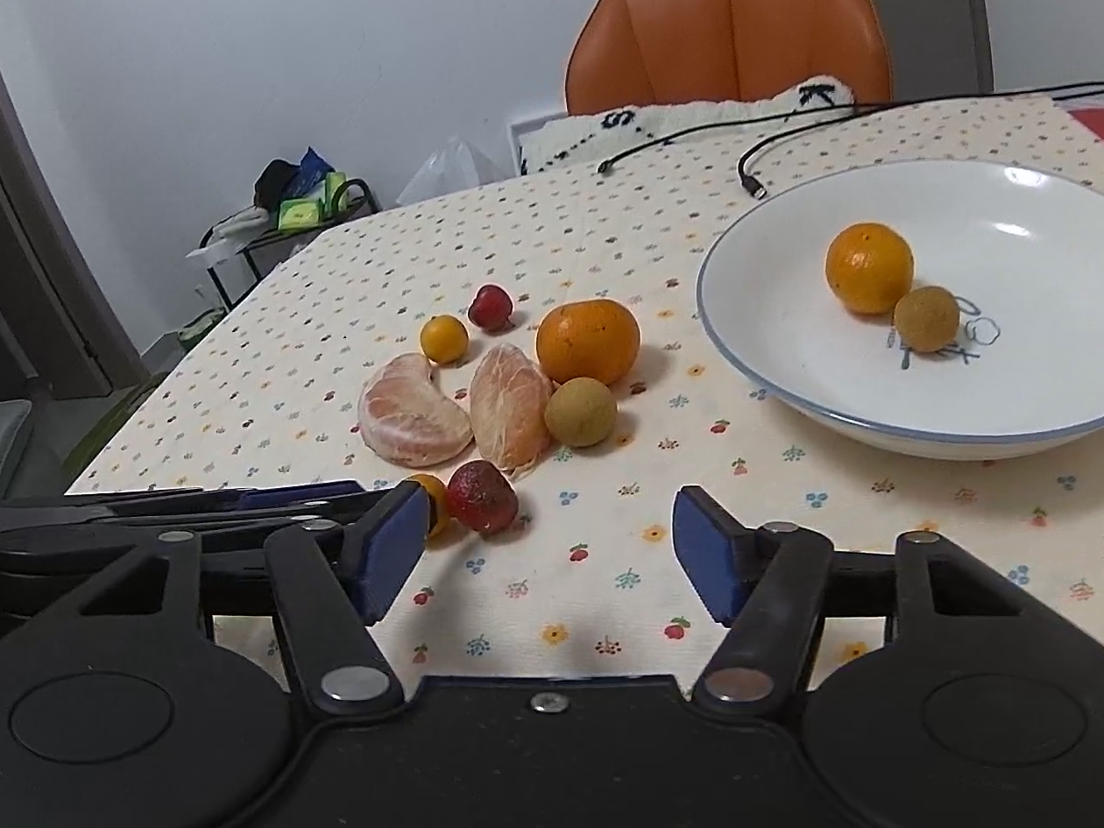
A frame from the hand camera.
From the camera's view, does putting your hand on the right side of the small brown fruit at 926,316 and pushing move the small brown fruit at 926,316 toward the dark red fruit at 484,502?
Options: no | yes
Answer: yes
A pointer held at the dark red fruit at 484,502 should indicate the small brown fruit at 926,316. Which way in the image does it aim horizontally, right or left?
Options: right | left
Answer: right
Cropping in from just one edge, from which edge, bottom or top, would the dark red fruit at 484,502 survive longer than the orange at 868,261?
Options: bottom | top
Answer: top
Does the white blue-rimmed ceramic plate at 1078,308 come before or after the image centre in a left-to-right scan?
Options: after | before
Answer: after
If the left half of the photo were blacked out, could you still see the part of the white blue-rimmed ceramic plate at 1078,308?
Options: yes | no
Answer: yes
